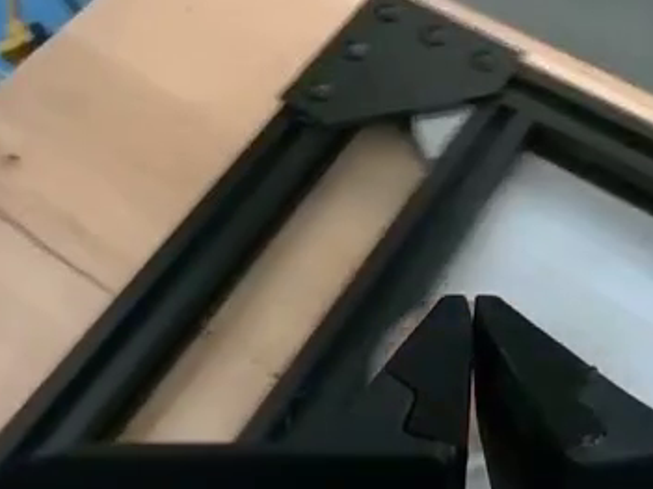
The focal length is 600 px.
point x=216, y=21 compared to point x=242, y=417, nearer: point x=242, y=417
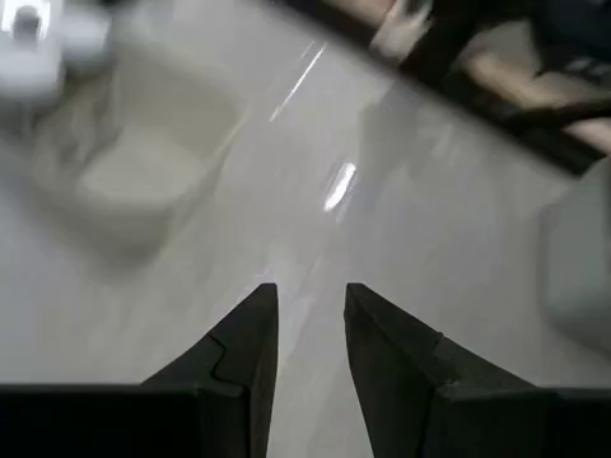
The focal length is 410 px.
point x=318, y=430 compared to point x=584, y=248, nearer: point x=318, y=430
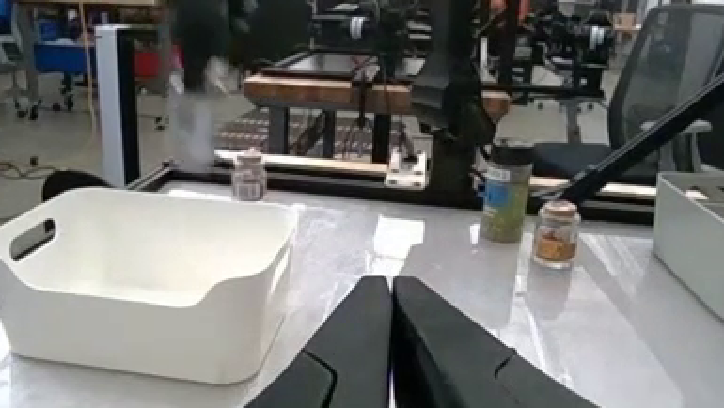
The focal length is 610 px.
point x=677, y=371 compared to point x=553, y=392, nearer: point x=553, y=392
